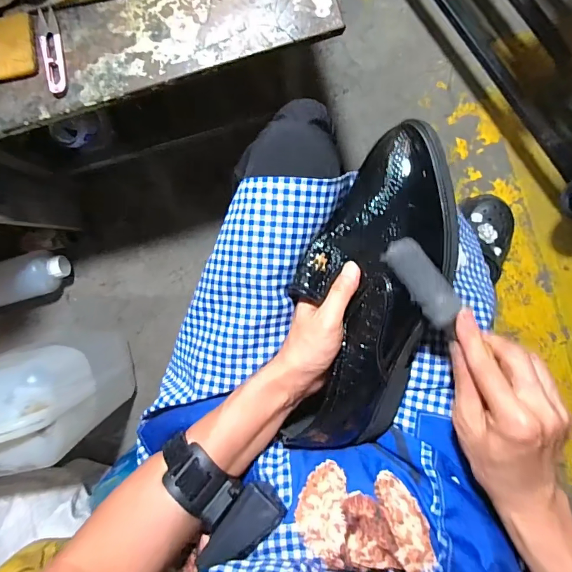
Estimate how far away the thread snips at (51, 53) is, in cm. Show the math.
Opposite edges: (44, 9), (58, 97)
Actual span ≈ 10.1 cm
Span in the image = sqrt((58 - 44)^2 + (97 - 9)^2) = 89 px
Focal length ≈ 380 px
Depth = focal length * actual span / span in the image = 380 * 10.1 / 89 = 43.1 cm
